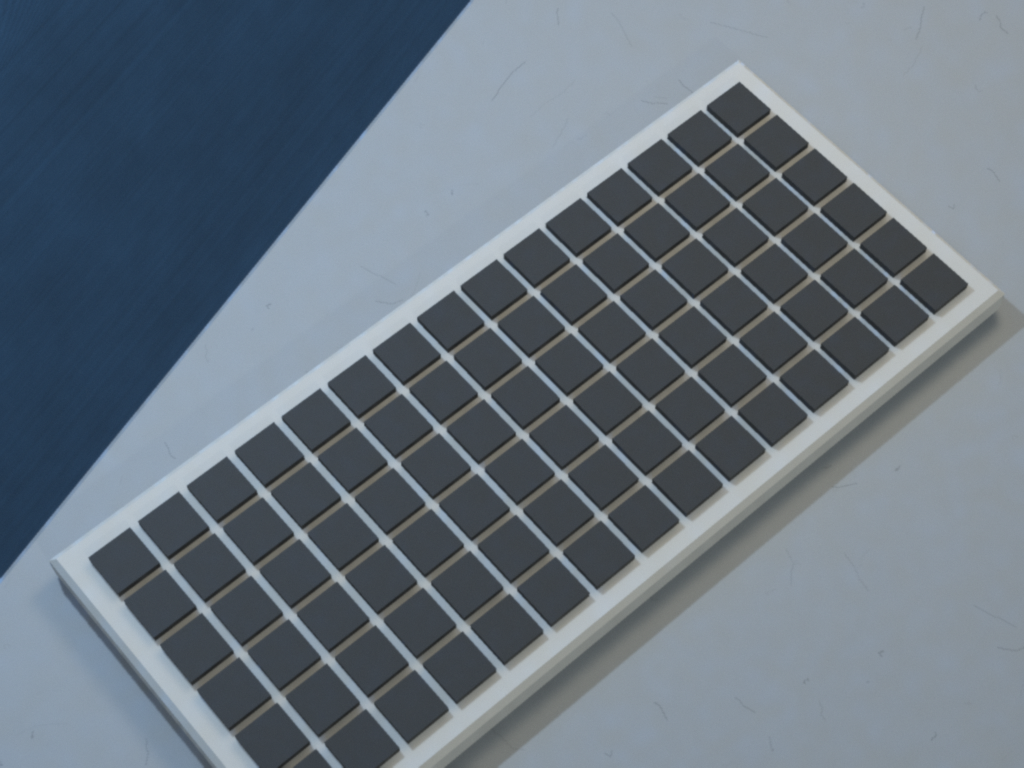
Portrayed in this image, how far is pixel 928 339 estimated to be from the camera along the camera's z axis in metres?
0.654

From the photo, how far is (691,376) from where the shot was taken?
2.111 feet

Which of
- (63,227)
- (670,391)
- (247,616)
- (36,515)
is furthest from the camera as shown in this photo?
(36,515)

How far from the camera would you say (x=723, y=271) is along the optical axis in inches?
26.08

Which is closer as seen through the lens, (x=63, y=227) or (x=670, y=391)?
(x=670, y=391)

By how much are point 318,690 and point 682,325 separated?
0.172m

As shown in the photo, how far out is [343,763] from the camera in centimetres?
58.2

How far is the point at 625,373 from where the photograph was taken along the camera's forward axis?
2.113 ft

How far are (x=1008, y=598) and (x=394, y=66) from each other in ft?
2.851

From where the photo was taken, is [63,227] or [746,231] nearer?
[746,231]

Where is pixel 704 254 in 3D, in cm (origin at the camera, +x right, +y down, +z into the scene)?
(6.5, -4.4, 66.6)

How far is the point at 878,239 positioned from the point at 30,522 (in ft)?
2.416

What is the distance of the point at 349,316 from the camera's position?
674 mm

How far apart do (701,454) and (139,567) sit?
0.597 ft

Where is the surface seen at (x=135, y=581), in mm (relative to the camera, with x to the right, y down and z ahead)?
(-117, 61, 610)

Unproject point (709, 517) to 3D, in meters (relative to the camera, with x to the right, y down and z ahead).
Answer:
(0.063, 0.042, 0.623)

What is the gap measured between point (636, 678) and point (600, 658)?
0.042 feet

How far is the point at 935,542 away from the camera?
0.634 metres

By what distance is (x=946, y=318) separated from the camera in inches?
25.88

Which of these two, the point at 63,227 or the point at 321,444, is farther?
the point at 63,227

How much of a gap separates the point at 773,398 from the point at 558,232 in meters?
0.094

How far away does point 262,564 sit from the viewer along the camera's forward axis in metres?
0.615

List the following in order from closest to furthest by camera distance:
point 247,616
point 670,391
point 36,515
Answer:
point 247,616, point 670,391, point 36,515
